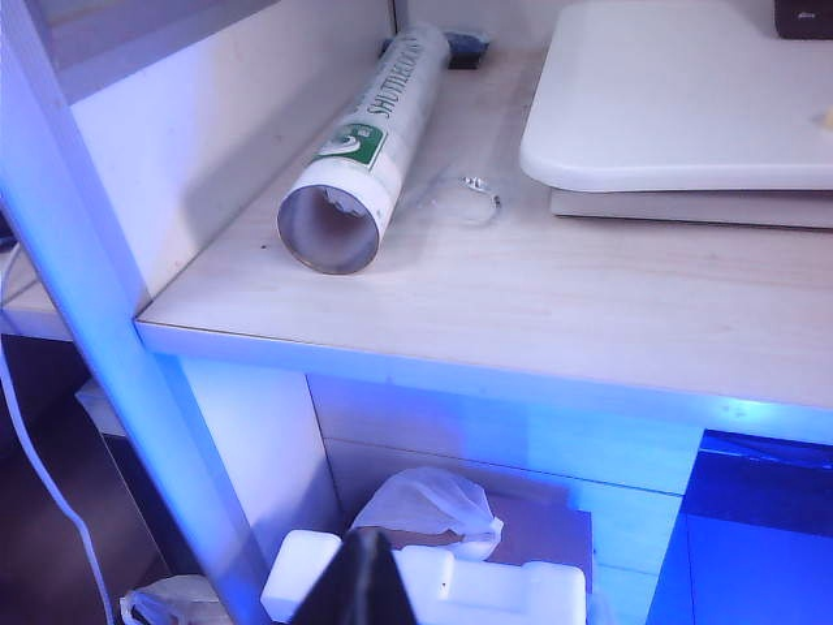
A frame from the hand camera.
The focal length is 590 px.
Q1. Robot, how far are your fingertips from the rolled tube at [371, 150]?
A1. 35.7cm

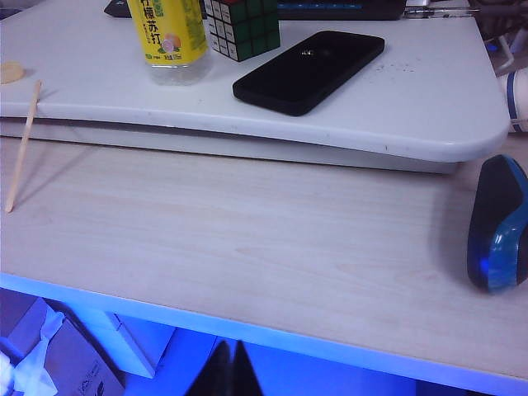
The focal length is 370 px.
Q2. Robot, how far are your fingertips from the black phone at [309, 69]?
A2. 30.8cm

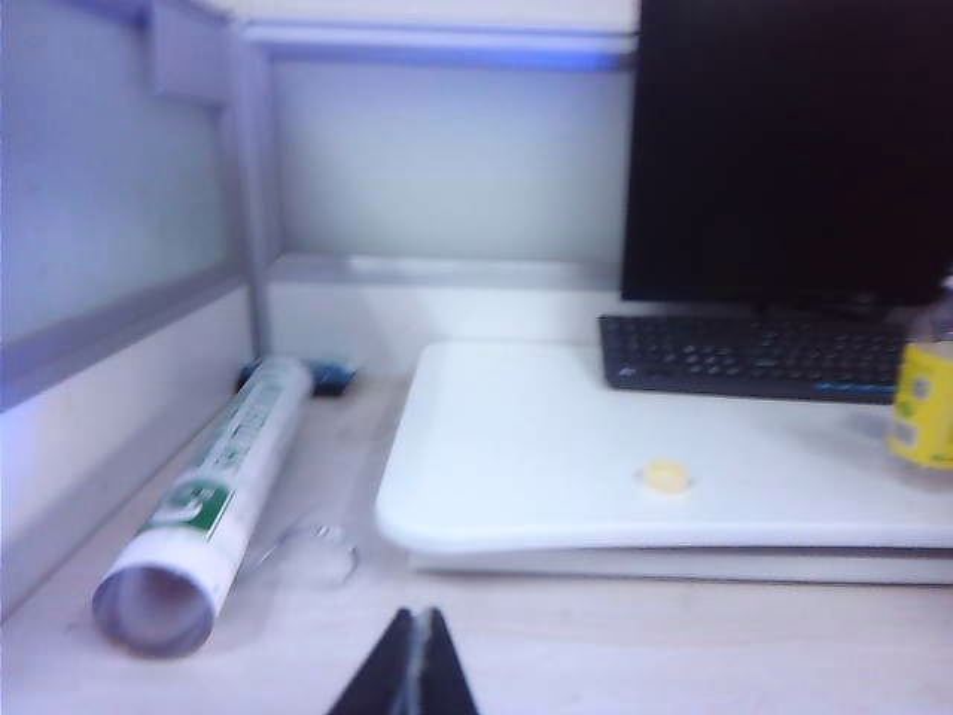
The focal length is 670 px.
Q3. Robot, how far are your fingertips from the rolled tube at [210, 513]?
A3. 39.5cm

